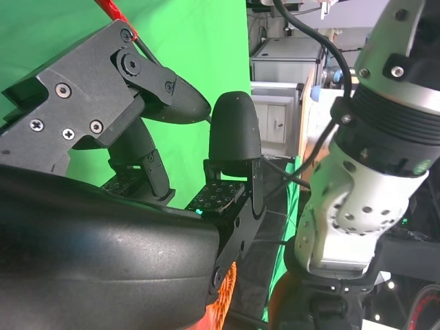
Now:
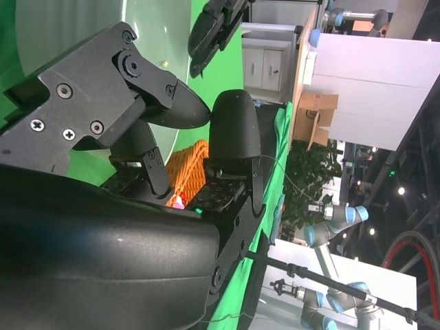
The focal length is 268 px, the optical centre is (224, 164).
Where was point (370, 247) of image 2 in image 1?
[390, 304]
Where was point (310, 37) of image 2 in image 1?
[311, 93]
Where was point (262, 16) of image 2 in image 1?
[264, 76]
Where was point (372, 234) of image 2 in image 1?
[391, 287]
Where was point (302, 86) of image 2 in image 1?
[307, 138]
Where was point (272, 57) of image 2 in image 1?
[276, 112]
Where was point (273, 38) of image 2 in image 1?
[277, 95]
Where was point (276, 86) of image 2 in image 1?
[281, 139]
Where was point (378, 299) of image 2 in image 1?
out of view
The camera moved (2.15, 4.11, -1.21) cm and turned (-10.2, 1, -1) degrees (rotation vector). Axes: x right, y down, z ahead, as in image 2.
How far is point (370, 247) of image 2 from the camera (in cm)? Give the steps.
In image 1: (390, 304)
Lens distortion: small
Corrected for the turn = (390, 304) rotated by (10.2, -1, 1) degrees = (370, 249)
Shift in y = 249 - 247 = 2 px, too small to triangulate
Depth ≈ 573.1 cm
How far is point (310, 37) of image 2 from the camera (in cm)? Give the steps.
In image 1: (311, 93)
Lens distortion: small
Corrected for the turn = (311, 93) rotated by (10.2, -1, 1) degrees = (313, 41)
Shift in y = 41 - 37 = 4 px, too small to triangulate
Depth ≈ 201.3 cm
